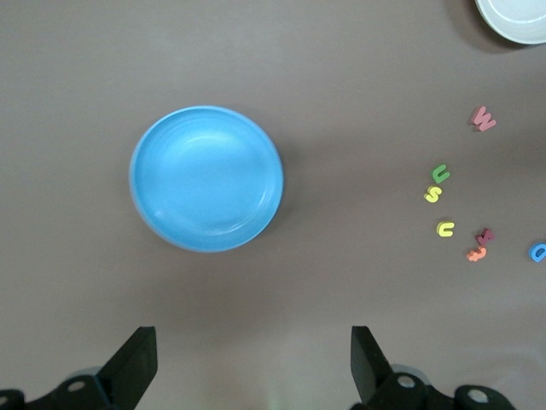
- tool-frame move to the blue plate located at (206, 171) (m; positive means right and down and forward): (-0.085, -0.088, 0.295)
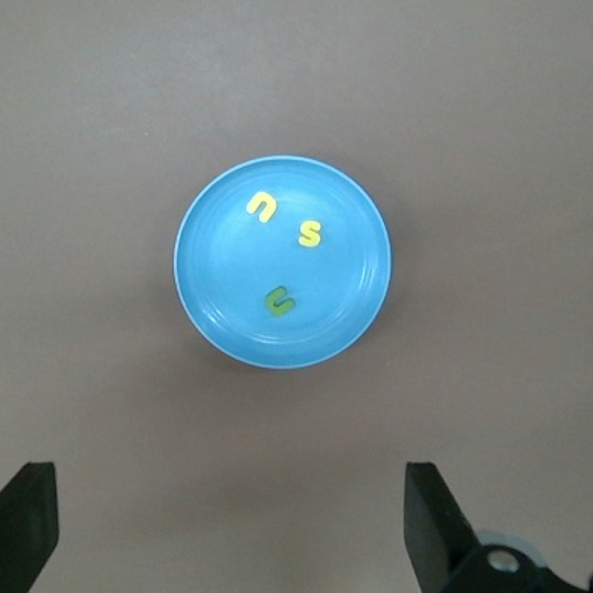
- tool-frame move to the blue plate located at (284, 246) (m; positive means right and down and forward): (0.023, -0.033, 0.395)
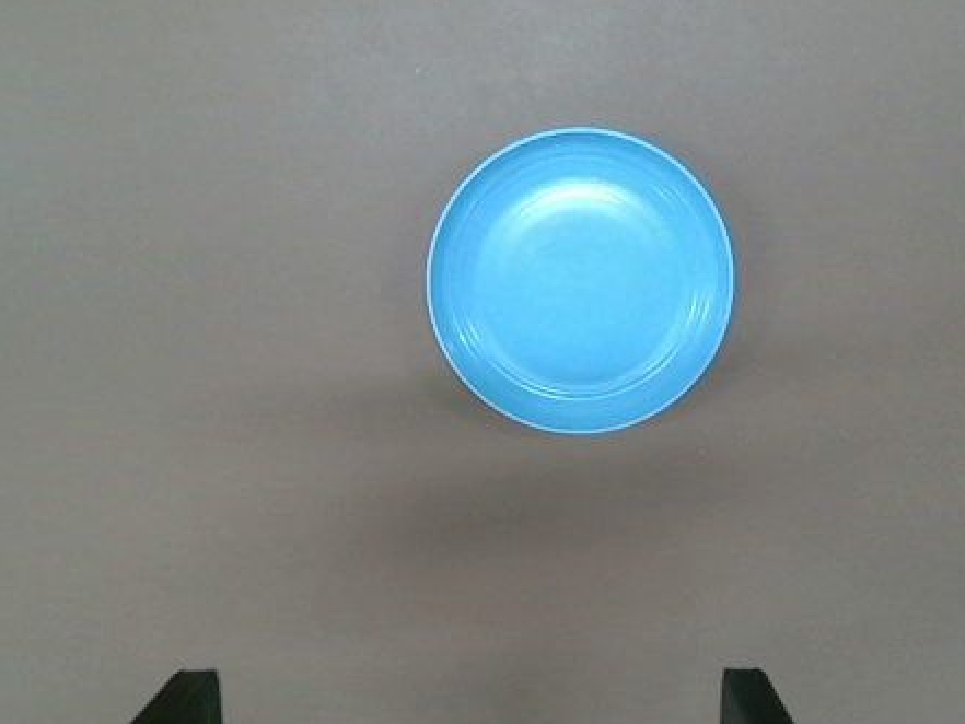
- tool-frame move to the blue plate located at (580, 265) (m; count right and down and forward as positive): (0.045, -0.095, 0.407)
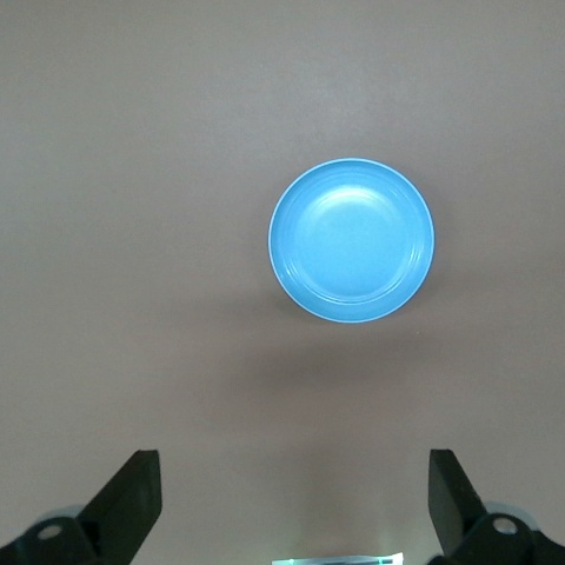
- tool-frame move to the blue plate located at (351, 228) (m; positive means right and down and forward): (0.042, -0.099, 0.407)
